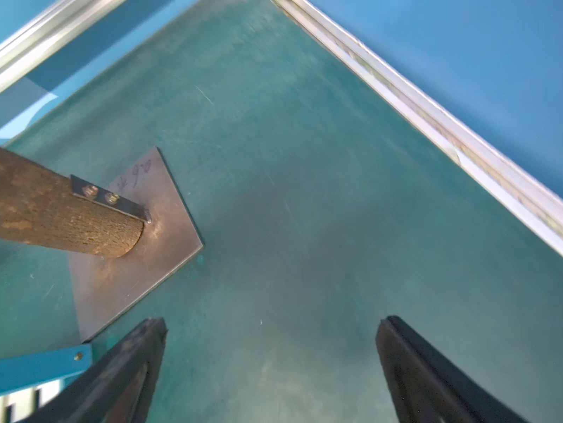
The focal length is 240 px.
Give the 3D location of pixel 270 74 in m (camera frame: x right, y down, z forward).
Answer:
(-0.015, -0.158, 0.289)

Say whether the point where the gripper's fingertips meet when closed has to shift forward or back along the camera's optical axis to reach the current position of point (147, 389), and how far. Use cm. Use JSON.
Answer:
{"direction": "back", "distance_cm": 1.7}

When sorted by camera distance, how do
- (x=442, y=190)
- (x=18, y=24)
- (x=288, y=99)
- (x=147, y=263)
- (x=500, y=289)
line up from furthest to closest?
1. (x=18, y=24)
2. (x=288, y=99)
3. (x=147, y=263)
4. (x=442, y=190)
5. (x=500, y=289)

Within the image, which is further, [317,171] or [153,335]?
[317,171]

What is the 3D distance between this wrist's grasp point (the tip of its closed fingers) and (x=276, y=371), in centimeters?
10.9

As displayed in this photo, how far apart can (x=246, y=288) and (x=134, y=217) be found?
141 mm

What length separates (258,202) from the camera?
0.769 feet

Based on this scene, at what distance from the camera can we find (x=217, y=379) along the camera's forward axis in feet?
0.618

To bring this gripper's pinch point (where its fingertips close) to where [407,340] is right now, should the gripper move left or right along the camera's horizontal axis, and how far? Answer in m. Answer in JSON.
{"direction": "right", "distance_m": 0.048}

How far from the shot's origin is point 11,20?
307mm

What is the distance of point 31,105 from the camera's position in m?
0.387

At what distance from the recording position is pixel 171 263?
0.231 meters

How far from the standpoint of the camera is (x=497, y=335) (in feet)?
0.547

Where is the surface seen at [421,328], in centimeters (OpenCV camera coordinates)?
(9.7, 7.6, 17.5)

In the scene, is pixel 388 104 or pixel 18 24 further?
pixel 18 24

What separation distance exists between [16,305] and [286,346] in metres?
0.311

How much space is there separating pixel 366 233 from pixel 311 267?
0.052 m

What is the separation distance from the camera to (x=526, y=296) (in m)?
0.171

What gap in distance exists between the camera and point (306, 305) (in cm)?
19.5

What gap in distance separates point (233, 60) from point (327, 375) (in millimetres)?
344

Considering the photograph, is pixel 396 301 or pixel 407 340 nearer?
pixel 407 340

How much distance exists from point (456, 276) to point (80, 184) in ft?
1.005

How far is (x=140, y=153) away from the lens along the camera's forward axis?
29.3 centimetres

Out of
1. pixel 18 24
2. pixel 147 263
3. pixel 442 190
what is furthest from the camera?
pixel 18 24

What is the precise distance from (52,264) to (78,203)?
13.7cm

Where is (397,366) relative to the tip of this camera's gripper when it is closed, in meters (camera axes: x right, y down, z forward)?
(0.046, 0.002, -0.010)

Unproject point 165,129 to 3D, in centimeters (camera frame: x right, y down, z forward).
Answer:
(-15.1, -9.9, 29.6)
